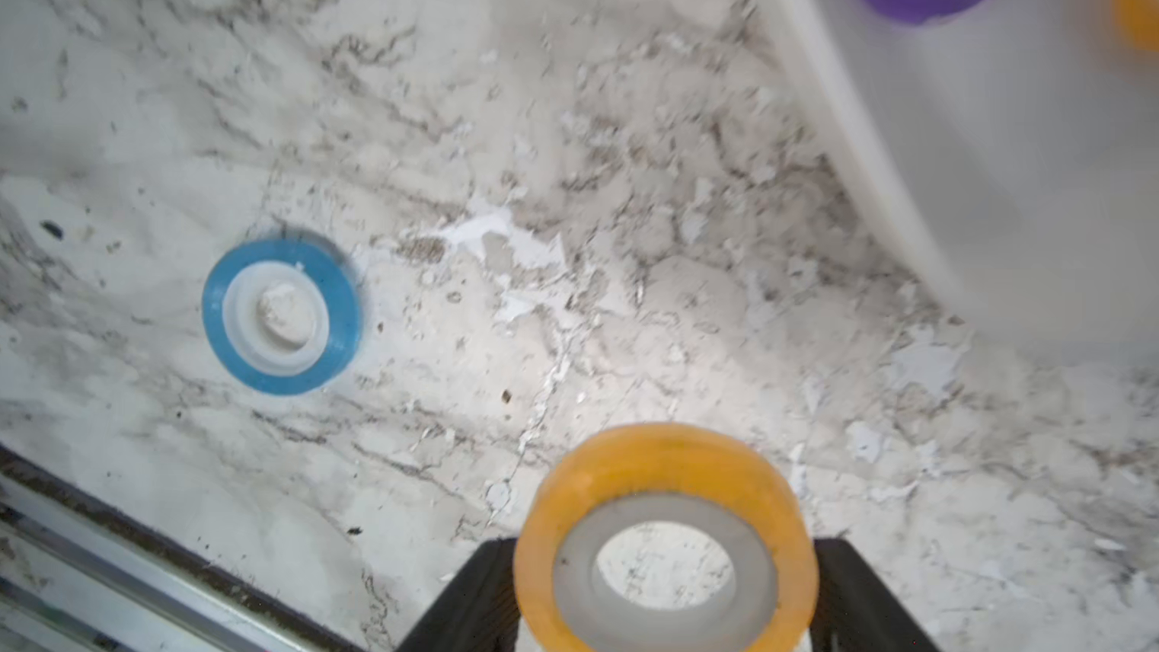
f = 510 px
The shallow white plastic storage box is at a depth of 17.3 cm.
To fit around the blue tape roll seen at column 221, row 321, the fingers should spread 5.6 cm.
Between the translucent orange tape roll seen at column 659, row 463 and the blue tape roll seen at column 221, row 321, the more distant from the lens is the blue tape roll.
